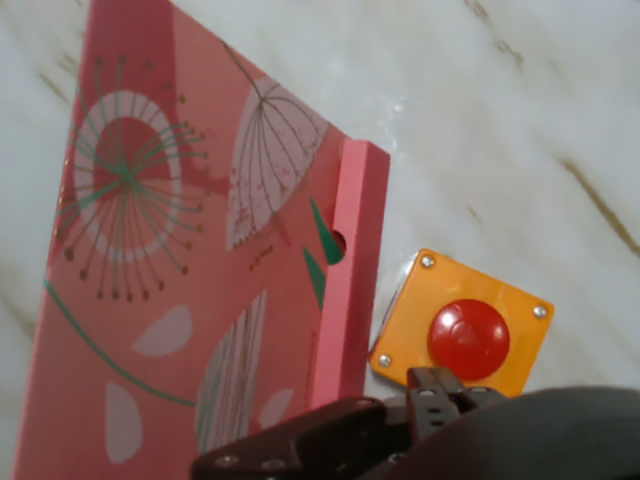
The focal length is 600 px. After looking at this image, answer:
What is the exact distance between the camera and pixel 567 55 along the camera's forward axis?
15.74 inches

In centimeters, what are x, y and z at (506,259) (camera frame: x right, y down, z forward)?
(12.0, 1.2, 38.7)

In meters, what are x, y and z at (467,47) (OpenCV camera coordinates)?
(0.099, -0.129, 0.404)

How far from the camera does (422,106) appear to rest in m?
0.401

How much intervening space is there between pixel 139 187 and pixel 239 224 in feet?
0.215

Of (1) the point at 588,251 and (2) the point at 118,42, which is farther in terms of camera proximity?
(1) the point at 588,251

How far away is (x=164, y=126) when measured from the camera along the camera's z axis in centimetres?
23.6

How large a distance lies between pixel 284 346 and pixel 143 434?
0.345ft

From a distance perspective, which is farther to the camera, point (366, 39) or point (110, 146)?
point (366, 39)

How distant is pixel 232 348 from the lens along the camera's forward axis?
284mm

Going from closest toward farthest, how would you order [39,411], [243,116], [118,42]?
[39,411]
[118,42]
[243,116]

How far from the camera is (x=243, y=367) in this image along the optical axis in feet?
0.960

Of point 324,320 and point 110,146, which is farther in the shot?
point 324,320

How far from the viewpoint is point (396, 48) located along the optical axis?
0.406 meters

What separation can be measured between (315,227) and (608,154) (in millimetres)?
200

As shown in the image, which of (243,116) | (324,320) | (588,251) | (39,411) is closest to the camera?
(39,411)

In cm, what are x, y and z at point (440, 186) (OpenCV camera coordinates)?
(7.9, -3.5, 39.5)

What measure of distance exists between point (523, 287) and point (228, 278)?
203mm

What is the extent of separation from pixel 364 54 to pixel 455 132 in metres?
0.081

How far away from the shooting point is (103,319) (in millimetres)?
214

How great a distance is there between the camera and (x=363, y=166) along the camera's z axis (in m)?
0.371

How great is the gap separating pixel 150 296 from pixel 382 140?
0.217 metres

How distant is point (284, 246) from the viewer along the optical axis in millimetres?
320
